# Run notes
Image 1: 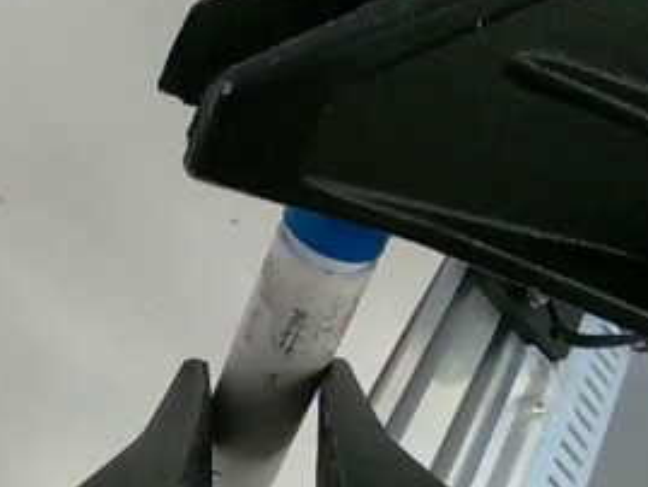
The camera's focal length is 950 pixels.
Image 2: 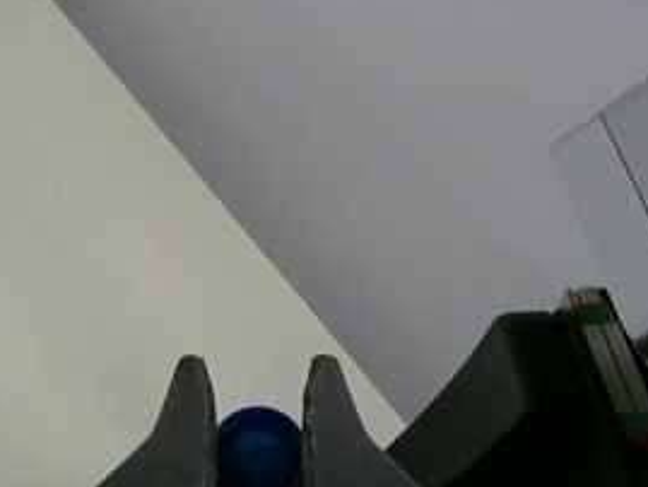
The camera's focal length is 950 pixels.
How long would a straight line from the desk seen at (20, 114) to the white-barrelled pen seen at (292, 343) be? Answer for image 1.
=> 9.1 inches
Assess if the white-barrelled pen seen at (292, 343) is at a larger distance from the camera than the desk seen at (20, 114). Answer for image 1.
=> Nope
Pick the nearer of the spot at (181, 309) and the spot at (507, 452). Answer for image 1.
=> The spot at (181, 309)
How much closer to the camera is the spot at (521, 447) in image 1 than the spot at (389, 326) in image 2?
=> 16.6 inches
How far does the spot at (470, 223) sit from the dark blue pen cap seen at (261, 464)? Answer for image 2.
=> 27.5 inches
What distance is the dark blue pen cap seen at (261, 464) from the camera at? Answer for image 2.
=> 5.5 inches
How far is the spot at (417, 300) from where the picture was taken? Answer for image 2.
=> 33.5 inches
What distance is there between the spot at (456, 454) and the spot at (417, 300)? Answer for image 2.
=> 26.3 inches
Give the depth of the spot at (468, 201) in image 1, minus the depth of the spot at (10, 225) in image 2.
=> -19.4 inches
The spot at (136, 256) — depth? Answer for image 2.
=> 27.0 inches
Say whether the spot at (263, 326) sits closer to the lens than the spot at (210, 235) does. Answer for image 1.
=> Yep
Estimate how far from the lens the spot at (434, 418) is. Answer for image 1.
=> 16.4 inches
